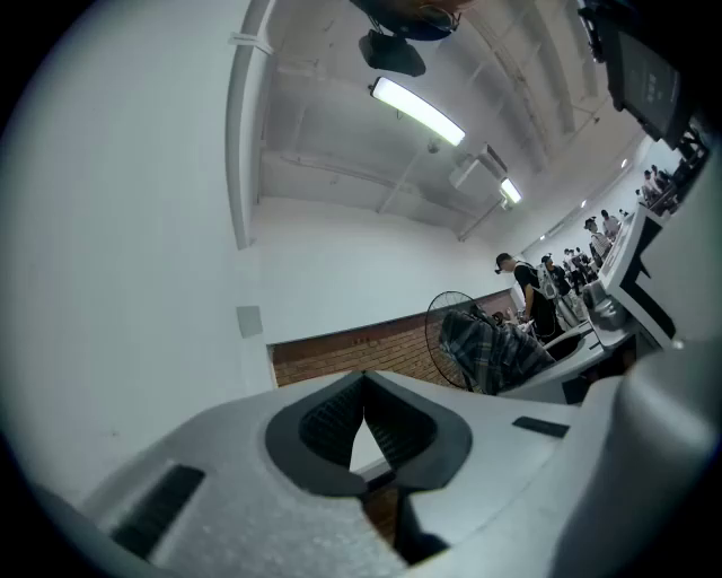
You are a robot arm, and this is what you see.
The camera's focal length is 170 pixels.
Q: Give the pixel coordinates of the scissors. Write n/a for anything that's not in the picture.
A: n/a
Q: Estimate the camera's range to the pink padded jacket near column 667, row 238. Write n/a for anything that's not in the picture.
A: n/a
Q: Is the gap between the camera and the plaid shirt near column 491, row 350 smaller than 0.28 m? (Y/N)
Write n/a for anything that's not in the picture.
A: Y.
